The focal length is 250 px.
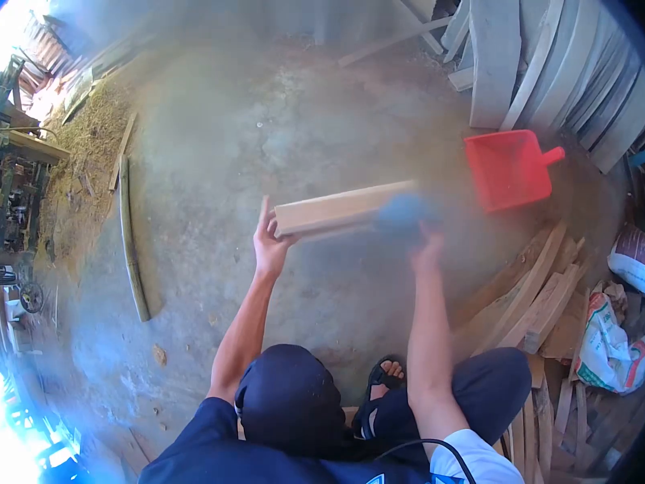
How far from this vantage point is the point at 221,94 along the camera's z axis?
735 millimetres

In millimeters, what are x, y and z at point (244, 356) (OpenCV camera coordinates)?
(-138, 208, 400)

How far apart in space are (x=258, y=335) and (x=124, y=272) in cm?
69.3

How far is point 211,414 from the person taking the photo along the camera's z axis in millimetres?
266

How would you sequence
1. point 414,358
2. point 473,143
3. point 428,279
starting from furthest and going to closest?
point 473,143, point 428,279, point 414,358

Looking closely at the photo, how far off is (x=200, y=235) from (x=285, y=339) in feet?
1.344

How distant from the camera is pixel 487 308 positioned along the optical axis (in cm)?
56.4

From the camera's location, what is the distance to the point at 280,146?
0.712m

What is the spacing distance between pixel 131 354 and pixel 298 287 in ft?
2.439

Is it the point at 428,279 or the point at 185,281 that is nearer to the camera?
the point at 428,279

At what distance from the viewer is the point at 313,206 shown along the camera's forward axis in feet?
1.558

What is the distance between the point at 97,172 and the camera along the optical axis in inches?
27.37

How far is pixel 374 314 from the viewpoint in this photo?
678 millimetres

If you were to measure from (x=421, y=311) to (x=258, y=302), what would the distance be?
1.026ft

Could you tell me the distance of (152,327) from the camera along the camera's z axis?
0.696m

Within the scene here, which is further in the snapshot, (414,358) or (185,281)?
(185,281)

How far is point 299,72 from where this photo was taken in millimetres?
731

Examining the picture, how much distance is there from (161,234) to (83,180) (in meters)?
0.559

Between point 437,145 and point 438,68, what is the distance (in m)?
0.352

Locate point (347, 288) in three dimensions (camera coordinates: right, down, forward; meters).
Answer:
(0.069, 0.127, 0.679)

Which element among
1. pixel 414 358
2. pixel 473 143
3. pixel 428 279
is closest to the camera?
pixel 414 358

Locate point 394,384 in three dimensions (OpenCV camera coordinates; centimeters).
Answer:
(20.7, 39.2, 59.0)
